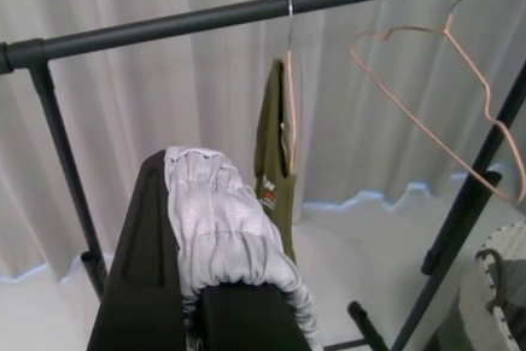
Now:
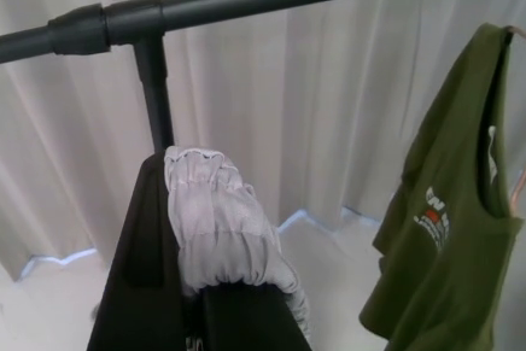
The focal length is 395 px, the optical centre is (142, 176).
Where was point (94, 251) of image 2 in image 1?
[46, 267]
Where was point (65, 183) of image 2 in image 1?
[14, 200]
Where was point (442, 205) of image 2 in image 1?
[273, 186]
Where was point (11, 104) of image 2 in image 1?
out of view
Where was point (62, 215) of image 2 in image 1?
[13, 231]
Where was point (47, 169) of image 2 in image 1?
out of view
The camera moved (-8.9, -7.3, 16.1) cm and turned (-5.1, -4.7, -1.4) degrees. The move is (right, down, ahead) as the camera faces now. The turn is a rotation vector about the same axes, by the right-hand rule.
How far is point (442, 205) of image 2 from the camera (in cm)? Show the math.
Match in image 1: (273, 186)
Lens distortion: small
Corrected for the turn = (273, 186) rotated by (5.1, 4.7, 1.4) degrees = (310, 154)
Parallax in x = 310 - 442 = -132 px
Pixels from centre = 310 - 142 = 168 px
Depth = (focal length × move right - pixels from centre × move ahead) / parallax = (395 × (-8.9) - 168 × 16.1) / (-132) = (-3515.5 - 2704.8) / (-132) = -6220.3 / (-132) = 47.1 cm
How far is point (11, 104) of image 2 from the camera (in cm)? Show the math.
Match in image 1: out of view, so can't triangulate
Depth by eye ≈ 104.9 cm
